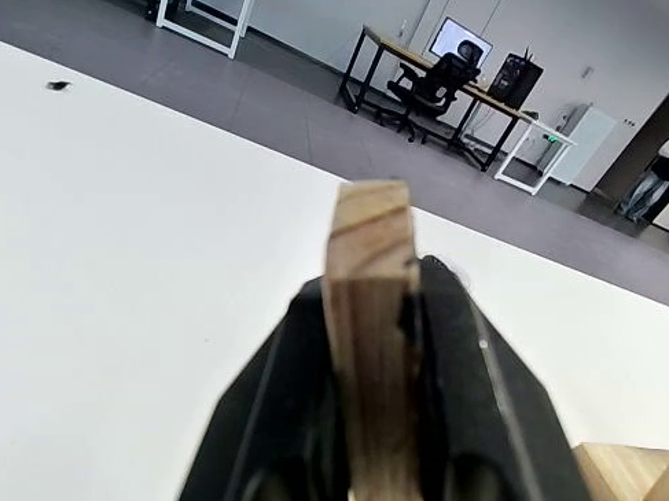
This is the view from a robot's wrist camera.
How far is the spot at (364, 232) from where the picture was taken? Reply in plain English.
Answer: Looking through the camera, the spot at (364, 232) is about 6.9 centimeters away.
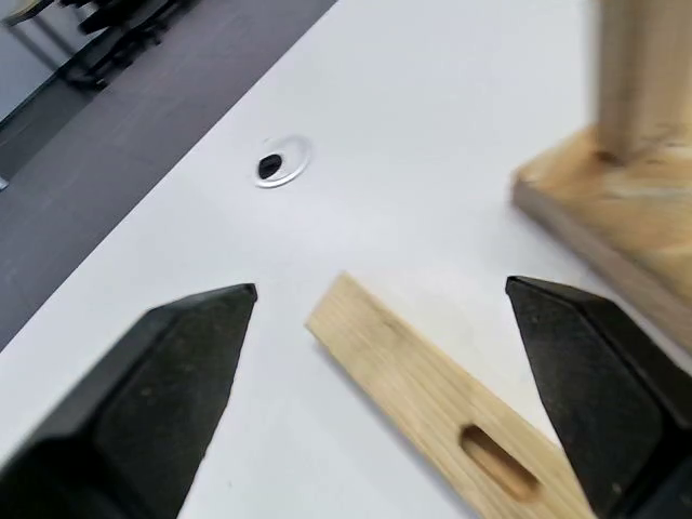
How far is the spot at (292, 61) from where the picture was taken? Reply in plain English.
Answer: Looking through the camera, the spot at (292, 61) is about 36.7 centimeters away.
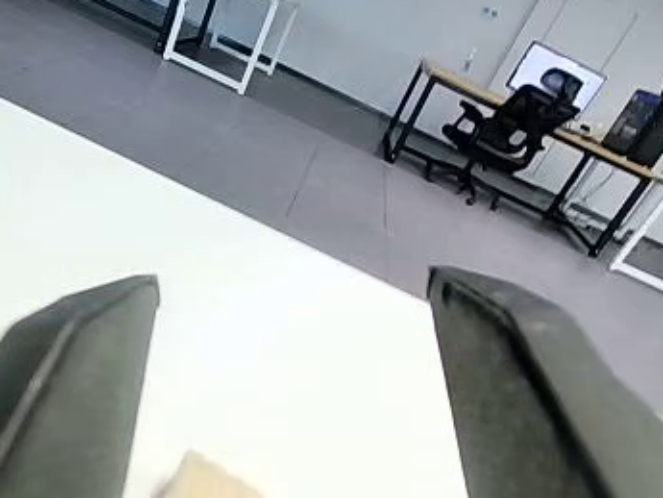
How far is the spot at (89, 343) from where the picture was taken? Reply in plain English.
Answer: Looking through the camera, the spot at (89, 343) is about 7.3 centimeters away.
